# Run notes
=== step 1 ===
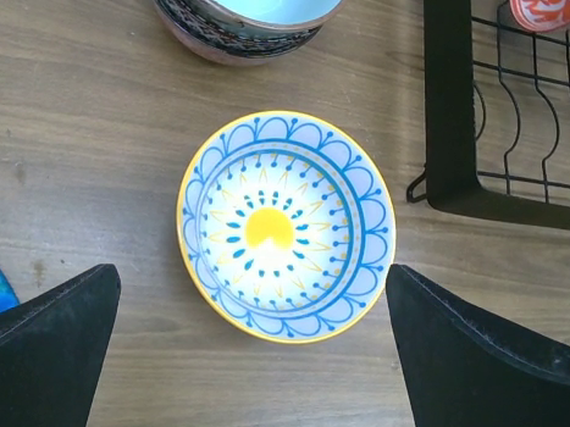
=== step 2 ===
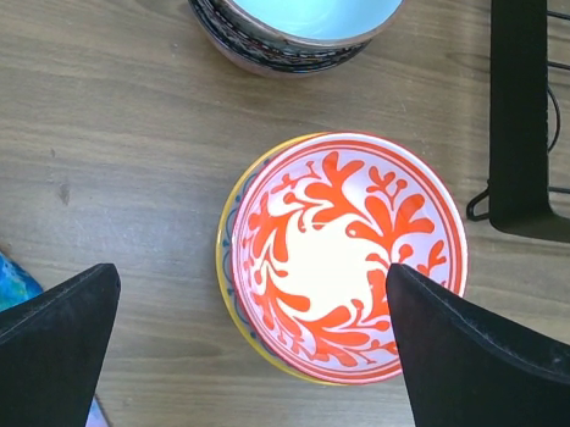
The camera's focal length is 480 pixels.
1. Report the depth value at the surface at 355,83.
324 mm
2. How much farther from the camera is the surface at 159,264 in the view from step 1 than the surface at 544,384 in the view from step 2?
224 mm
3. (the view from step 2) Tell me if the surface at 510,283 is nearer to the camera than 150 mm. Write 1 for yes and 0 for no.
0
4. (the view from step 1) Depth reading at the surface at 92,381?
127 mm
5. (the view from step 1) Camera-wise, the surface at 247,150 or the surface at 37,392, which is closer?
the surface at 37,392
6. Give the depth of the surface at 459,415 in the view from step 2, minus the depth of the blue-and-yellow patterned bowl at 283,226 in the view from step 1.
-199 mm
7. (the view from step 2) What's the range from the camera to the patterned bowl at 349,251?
264 mm
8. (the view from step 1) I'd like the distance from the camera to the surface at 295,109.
338 mm
